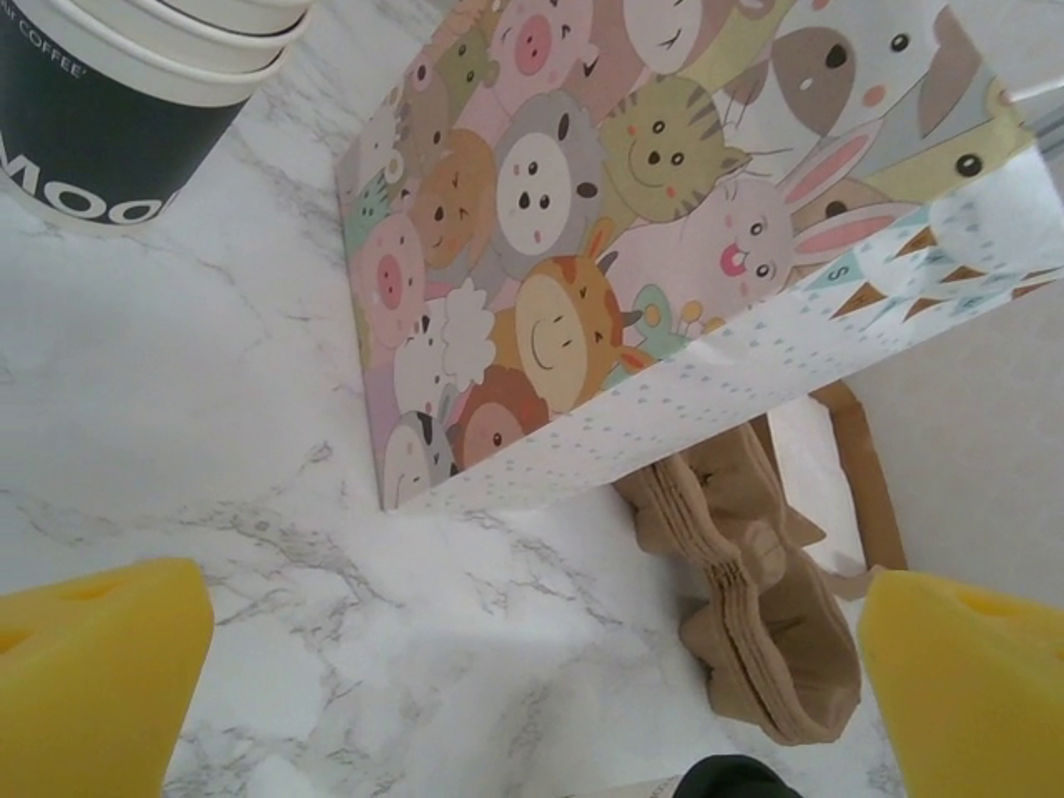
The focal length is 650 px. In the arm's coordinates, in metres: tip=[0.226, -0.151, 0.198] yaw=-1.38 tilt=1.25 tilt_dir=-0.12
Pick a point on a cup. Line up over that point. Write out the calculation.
Cup: pixel (108, 123)
Where the gripper would land: (146, 729)
Gap right in the image ~ -0.089 m
Gap up in the image ~ 0.164 m
Image right, in the arm's axes = (cos(yaw), sin(yaw)) = (cos(-1.38), sin(-1.38)) = (0.190, -0.982)
Image up, in the arm's axes = (-sin(yaw), cos(yaw)) = (0.982, 0.190)
Move = gap right * image right + gap up * image up = -0.089 * (0.190, -0.982) + 0.164 * (0.982, 0.190) = (0.144, 0.119) m
Target = tip + move = (0.226, -0.151) + (0.144, 0.119) = (0.370, -0.032) m
Distance to move = sqrt(0.144**2 + 0.119**2) = 0.187 m
Lined up before the move (within 0.02 m)? 0.187 >= 0.02, so no
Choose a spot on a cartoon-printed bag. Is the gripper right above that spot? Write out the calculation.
Cartoon-printed bag: pixel (640, 220)
Where the gripper would land: (146, 729)
Gap right in the image ~ 0.056 m
Gap up in the image ~ 0.140 m
Image right, in the arm's axes = (cos(yaw), sin(yaw)) = (cos(-1.38), sin(-1.38)) = (0.190, -0.982)
Image up, in the arm's axes = (-sin(yaw), cos(yaw)) = (0.982, 0.190)
Move = gap right * image right + gap up * image up = 0.056 * (0.190, -0.982) + 0.140 * (0.982, 0.190) = (0.148, -0.028) m
Target = tip + move = (0.226, -0.151) + (0.148, -0.028) = (0.374, -0.179) m
Distance to move = sqrt(0.148**2 + (-0.028)**2) = 0.151 m
Lined up (within 0.02 m)? 0.151 >= 0.02, so no
